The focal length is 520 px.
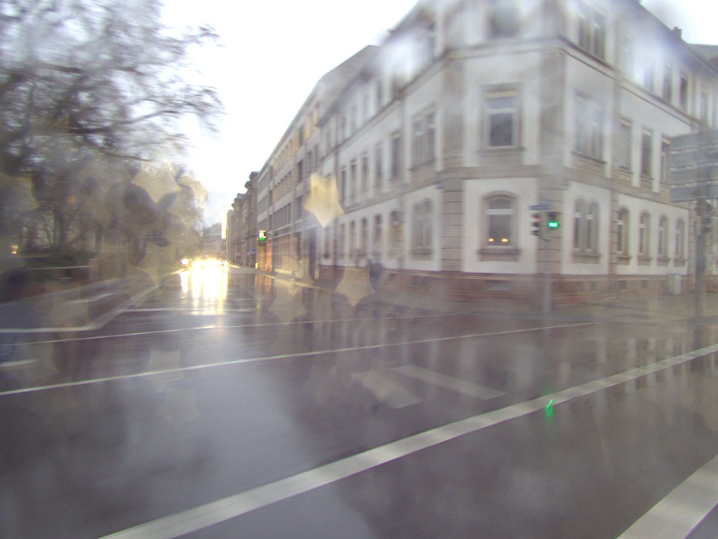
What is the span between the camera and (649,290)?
2502 centimetres

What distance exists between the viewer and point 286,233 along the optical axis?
5955cm

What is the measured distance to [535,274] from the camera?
19.2 metres

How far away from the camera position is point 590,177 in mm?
20529

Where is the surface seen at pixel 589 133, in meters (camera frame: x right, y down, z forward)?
(8.86, -5.05, 20.55)

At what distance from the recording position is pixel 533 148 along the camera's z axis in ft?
63.0

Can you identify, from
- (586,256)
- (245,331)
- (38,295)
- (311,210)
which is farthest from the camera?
(311,210)

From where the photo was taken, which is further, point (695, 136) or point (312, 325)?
point (695, 136)

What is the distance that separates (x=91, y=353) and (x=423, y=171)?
16993 mm

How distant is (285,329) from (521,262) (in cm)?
1143

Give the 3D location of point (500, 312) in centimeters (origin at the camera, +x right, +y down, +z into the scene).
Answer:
(446, 130, 1693)

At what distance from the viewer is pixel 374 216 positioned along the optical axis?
29.6 meters

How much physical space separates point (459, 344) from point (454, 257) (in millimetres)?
3131

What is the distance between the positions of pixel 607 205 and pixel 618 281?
312cm

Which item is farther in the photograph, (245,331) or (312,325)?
(312,325)

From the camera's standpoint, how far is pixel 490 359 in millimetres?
19602

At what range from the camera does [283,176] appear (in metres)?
62.2

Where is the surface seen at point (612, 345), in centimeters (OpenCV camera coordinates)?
(1035, 299, 2206)

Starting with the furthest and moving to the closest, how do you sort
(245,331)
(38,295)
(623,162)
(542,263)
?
1. (623,162)
2. (542,263)
3. (38,295)
4. (245,331)

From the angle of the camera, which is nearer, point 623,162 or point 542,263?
point 542,263

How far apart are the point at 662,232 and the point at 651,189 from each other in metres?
2.56

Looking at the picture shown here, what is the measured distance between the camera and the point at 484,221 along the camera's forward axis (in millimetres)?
19781

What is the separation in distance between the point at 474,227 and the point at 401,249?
5.44 meters
